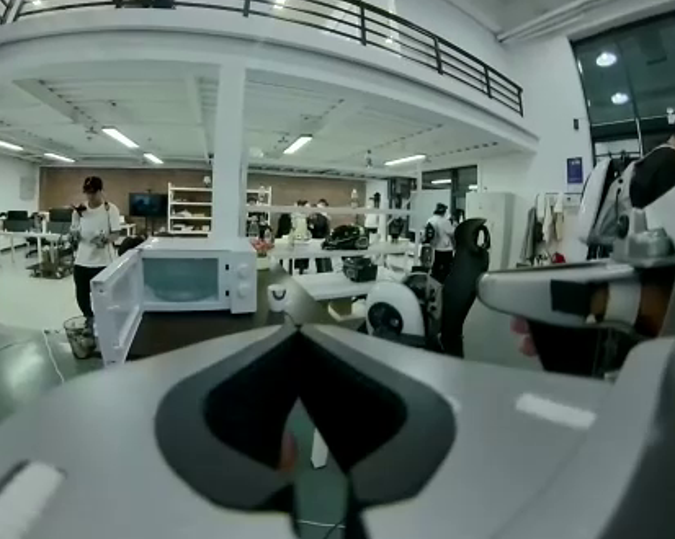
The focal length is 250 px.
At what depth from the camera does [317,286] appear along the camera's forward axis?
252.8 centimetres

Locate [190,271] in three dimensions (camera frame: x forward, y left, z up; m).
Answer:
(0.802, 0.524, -0.028)

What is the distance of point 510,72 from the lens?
3.459 metres

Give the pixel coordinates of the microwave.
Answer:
(198, 278)

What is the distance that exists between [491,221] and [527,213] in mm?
703

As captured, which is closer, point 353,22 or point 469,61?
point 353,22

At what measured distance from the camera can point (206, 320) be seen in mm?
770

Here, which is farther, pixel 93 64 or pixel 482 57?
pixel 482 57

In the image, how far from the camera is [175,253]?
2.356ft

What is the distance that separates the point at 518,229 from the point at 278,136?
191.19 inches

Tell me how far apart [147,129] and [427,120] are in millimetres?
4784

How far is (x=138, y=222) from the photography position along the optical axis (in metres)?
4.779

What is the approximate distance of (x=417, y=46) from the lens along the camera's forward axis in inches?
89.71

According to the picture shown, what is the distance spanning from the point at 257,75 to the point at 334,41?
2.489 ft

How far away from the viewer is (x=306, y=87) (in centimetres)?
184.3

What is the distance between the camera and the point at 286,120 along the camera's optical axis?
10.564 ft

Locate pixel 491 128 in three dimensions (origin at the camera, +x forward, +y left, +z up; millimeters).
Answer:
(2905, -2265, 1861)

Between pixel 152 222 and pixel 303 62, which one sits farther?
pixel 152 222
